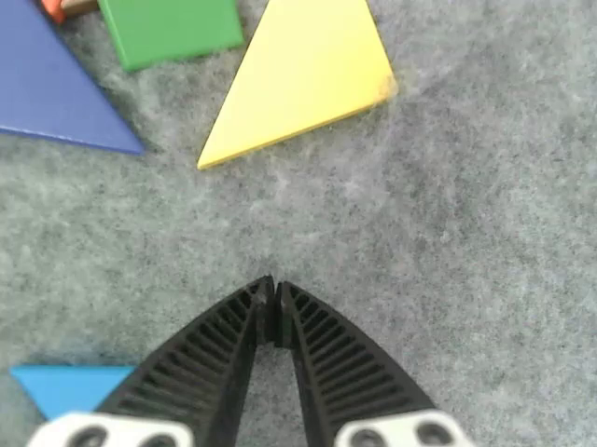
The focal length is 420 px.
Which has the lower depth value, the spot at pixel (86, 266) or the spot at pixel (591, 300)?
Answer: The spot at pixel (86, 266)
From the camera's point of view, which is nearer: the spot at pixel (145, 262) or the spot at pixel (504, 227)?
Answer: The spot at pixel (145, 262)
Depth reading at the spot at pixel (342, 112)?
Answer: 13.8 cm
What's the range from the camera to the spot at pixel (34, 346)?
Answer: 11.9 cm
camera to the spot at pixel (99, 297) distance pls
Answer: 12.3 cm
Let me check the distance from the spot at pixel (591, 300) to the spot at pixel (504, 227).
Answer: 5.0 cm
